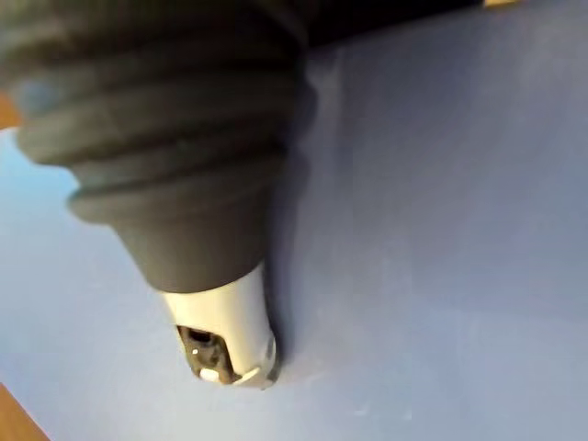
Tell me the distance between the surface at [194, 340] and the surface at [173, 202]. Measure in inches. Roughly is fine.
2 in
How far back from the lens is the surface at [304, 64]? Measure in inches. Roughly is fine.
3 in
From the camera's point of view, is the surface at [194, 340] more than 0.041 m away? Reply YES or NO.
YES
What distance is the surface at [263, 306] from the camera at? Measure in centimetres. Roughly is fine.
9 cm
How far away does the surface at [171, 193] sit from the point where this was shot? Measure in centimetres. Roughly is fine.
6 cm
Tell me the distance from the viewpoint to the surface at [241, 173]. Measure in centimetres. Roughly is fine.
7 cm
